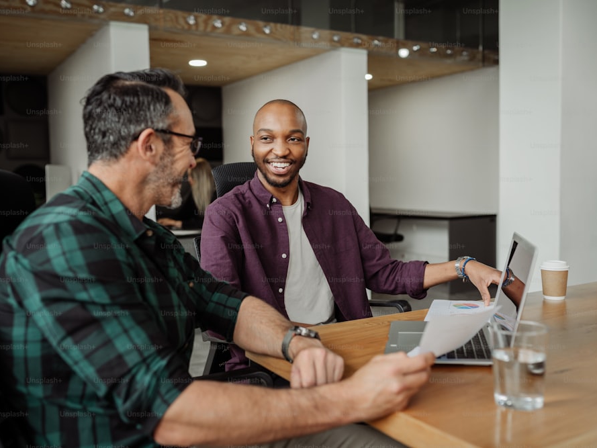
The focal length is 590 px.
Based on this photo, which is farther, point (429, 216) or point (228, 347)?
point (429, 216)

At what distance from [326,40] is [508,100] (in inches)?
62.5

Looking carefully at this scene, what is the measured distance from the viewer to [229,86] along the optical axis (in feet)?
23.8

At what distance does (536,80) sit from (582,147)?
59cm

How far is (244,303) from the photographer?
149cm

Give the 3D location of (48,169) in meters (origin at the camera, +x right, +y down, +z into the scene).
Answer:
(-2.19, -0.48, 5.25)

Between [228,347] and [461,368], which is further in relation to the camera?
[228,347]

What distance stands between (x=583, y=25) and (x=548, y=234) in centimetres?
152

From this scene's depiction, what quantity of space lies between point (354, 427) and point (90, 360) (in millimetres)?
666

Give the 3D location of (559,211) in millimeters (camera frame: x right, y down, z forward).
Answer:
(1865, -87, 4190)

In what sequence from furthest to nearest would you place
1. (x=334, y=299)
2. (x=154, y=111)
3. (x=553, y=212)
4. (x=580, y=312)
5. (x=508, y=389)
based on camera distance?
(x=553, y=212)
(x=334, y=299)
(x=580, y=312)
(x=154, y=111)
(x=508, y=389)

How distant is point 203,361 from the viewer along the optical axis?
3.77 m

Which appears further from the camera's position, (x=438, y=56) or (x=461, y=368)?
(x=438, y=56)

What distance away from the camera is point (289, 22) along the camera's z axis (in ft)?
15.8

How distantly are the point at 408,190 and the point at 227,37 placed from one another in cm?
345

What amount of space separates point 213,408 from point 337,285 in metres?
1.21

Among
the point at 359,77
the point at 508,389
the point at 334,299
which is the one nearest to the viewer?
the point at 508,389

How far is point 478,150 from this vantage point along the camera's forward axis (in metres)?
6.34

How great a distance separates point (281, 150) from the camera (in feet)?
7.08

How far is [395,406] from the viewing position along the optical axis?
38.0 inches

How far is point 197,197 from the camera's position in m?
5.56

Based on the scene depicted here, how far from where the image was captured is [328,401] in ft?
3.26

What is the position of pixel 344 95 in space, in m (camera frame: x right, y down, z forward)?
(0.40, -1.12, 5.16)
